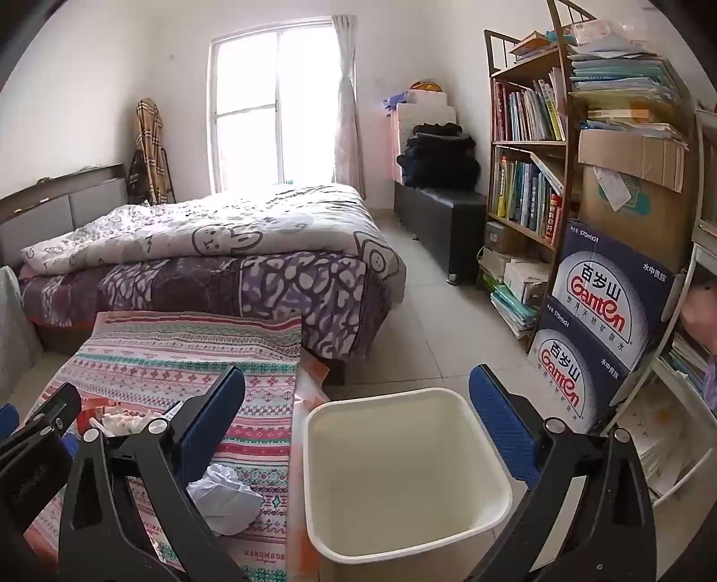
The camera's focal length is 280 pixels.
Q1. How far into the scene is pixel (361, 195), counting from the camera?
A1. About 2.4m.

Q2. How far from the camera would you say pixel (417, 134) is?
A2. About 1.5m.

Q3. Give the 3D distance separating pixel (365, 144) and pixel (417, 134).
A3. I get 0.8m.

